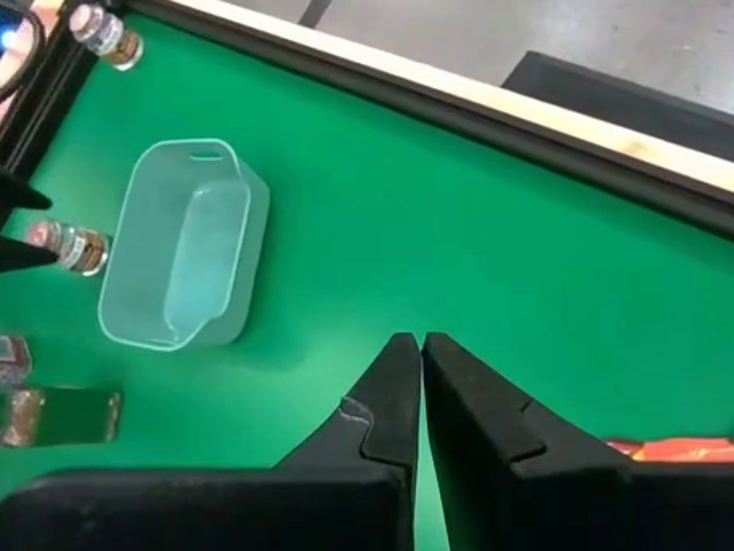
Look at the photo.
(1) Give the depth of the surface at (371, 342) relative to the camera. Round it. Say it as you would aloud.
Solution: thirty-six centimetres
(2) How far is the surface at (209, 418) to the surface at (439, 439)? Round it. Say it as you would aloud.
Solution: thirty-five centimetres
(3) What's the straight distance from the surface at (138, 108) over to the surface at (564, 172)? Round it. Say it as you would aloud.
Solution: forty-two centimetres
